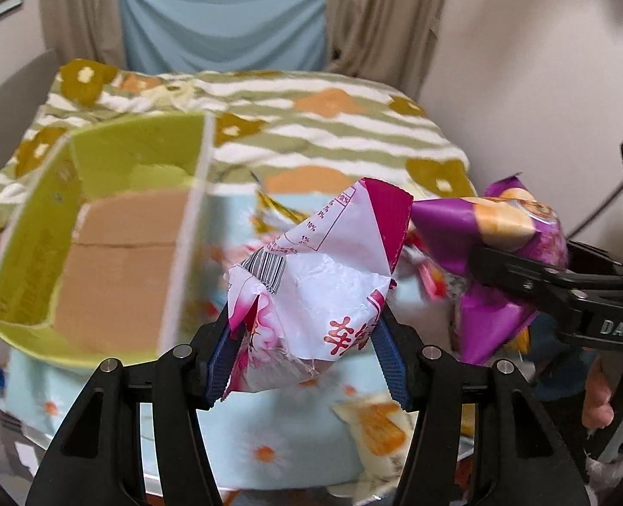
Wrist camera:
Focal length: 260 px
Q1. What's farther from the viewpoint: pixel (82, 229) or pixel (239, 104)? Reply in plain English.
A1. Of pixel (82, 229) and pixel (239, 104), the one with the larger depth is pixel (239, 104).

Q2. Pixel (274, 392) and pixel (82, 229): distance? Reply in plain English.
A2. The distance from pixel (274, 392) to pixel (82, 229) is 36.2 cm.

Q3. I'd like to know the distance between pixel (336, 447) and pixel (145, 177). Reply in plain English.
A3. The direct distance between pixel (336, 447) and pixel (145, 177) works out to 43.7 cm.

Q4. Quick one: depth of pixel (262, 338)? Reply in plain English.
A4. The camera depth at pixel (262, 338) is 8.7 cm.

Q5. Not the pixel distance, the real one: how far is pixel (239, 104) from pixel (236, 190)? Reply in plain English.
A5. distance from pixel (239, 104) to pixel (236, 190) is roughly 45.3 cm

